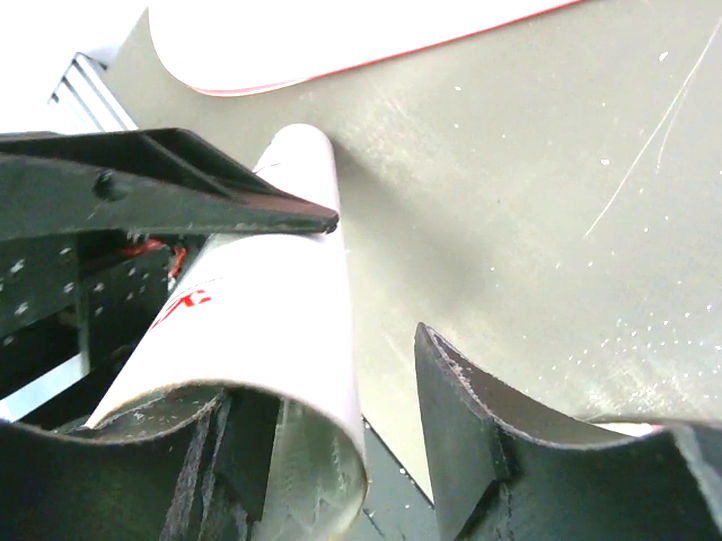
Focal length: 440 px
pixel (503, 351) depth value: 39.0 cm.
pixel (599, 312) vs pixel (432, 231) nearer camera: Pixel (599, 312).
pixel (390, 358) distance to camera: 43.1 cm.
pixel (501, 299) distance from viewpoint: 39.1 cm.
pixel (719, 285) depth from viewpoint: 32.8 cm.
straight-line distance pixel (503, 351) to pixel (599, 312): 8.4 cm.
